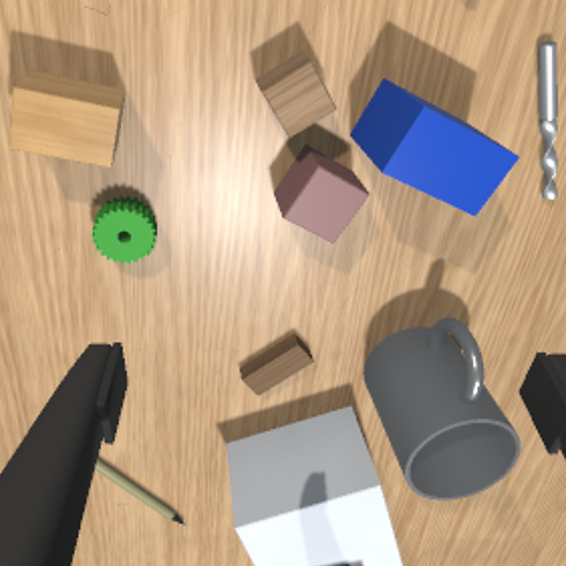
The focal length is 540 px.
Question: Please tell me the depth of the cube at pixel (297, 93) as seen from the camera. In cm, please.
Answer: Roughly 27.5 centimetres.

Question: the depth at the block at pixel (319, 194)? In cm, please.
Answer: Roughly 30.3 centimetres.

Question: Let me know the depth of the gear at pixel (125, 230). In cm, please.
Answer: Roughly 31.5 centimetres.

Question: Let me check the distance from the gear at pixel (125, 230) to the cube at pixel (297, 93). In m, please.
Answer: Roughly 0.128 metres.

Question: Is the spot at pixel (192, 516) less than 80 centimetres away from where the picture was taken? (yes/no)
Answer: Yes.

